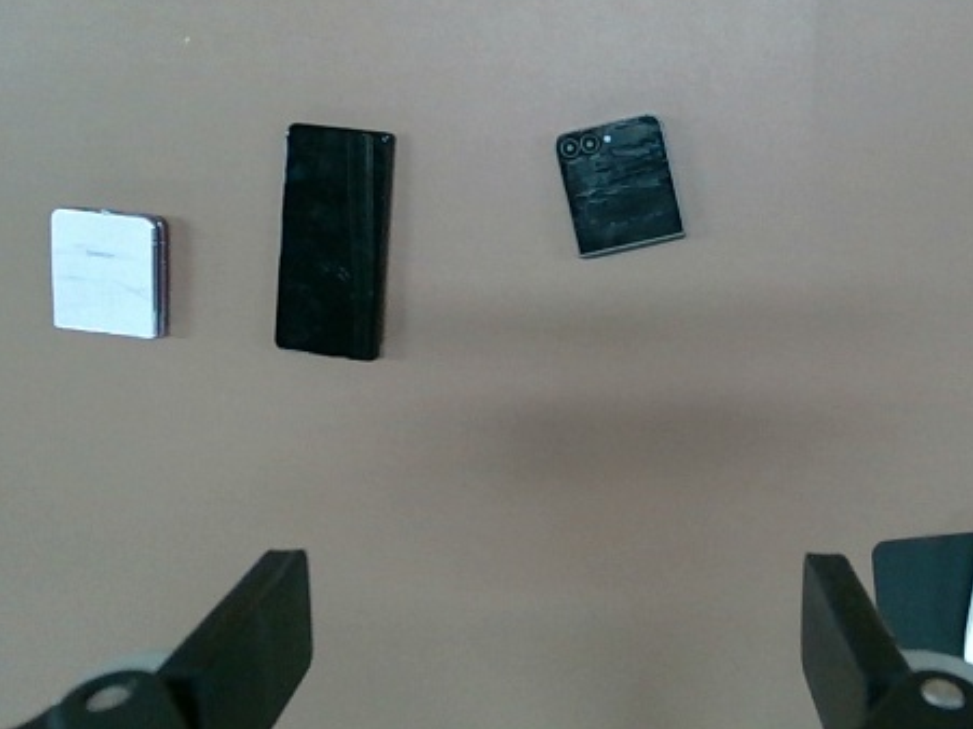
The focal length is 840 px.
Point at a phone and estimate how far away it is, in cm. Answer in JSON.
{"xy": [337, 182], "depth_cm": 55.5}
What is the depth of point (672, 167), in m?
0.554
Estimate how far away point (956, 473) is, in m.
0.574
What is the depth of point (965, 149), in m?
0.540
